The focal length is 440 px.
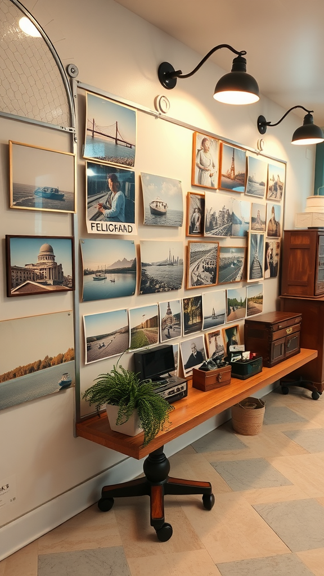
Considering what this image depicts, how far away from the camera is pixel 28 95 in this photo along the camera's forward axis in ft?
6.59

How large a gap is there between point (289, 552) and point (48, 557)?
1.18 m

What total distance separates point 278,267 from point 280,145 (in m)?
1.22

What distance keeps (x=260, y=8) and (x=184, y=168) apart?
40.0 inches

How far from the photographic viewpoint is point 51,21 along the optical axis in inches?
82.0

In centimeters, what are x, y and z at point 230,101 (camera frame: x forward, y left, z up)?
(260, -41, 111)

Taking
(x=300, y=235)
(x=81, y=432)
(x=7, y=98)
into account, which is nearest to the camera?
(x=7, y=98)

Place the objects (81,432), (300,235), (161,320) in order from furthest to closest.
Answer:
(300,235) > (161,320) > (81,432)

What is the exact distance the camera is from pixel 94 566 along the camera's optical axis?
2035 millimetres

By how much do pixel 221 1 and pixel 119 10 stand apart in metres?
0.57

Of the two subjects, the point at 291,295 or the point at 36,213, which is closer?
the point at 36,213

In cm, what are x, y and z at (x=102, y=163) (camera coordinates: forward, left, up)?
(240, 33, 68)

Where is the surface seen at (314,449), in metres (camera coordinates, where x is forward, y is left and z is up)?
(3.27, -1.14, -1.21)

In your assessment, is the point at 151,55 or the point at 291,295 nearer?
the point at 151,55

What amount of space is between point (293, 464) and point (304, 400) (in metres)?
1.38

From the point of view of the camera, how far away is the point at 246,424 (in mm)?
3451

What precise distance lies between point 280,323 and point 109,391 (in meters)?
2.01

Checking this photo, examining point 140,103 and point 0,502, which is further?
point 140,103

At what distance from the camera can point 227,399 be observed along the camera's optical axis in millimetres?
2727

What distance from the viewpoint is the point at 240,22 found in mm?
2670

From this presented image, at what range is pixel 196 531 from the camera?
7.58 ft

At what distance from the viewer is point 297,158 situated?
4715 mm

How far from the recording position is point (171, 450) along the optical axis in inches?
122
